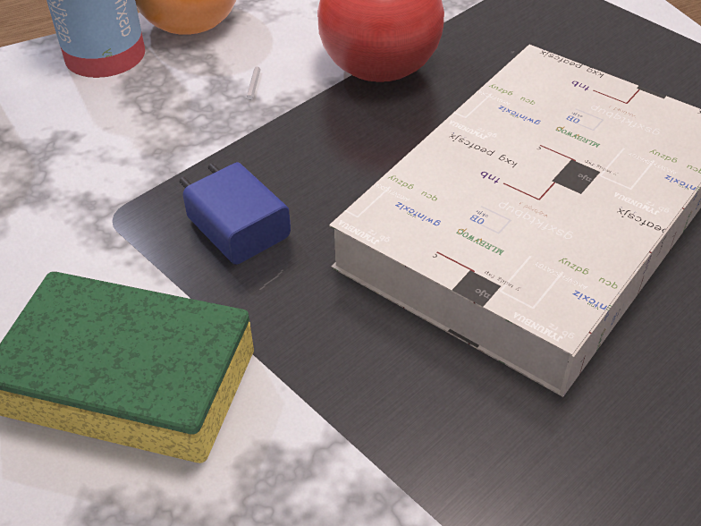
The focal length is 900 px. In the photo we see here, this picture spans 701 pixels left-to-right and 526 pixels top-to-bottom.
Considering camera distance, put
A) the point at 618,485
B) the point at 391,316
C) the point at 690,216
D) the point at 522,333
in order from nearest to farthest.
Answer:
the point at 618,485, the point at 522,333, the point at 391,316, the point at 690,216

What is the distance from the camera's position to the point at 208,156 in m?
0.544

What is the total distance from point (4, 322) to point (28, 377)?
0.240 ft

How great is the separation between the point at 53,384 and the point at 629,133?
329 millimetres

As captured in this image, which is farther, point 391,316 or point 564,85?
point 564,85

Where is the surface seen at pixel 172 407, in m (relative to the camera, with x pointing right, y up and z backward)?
(-0.076, -0.061, -0.384)

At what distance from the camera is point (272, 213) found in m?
0.474

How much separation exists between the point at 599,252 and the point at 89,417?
0.250 metres

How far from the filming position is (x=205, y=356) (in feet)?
1.320

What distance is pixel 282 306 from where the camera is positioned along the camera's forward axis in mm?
461

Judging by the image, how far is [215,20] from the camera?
61.4cm

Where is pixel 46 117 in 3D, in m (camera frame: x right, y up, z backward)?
(-0.193, 0.092, -0.573)

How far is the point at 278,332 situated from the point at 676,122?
0.254 metres

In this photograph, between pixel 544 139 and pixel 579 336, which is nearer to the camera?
pixel 579 336

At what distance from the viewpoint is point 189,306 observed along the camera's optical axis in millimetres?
423

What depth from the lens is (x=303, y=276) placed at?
1.558 feet

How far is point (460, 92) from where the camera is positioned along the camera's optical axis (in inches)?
22.97

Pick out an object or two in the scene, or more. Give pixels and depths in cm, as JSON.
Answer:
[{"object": "sponge", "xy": [122, 365], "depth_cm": 39.9}, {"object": "book", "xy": [532, 213], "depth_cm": 46.0}, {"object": "plug", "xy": [236, 212], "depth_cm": 47.4}]
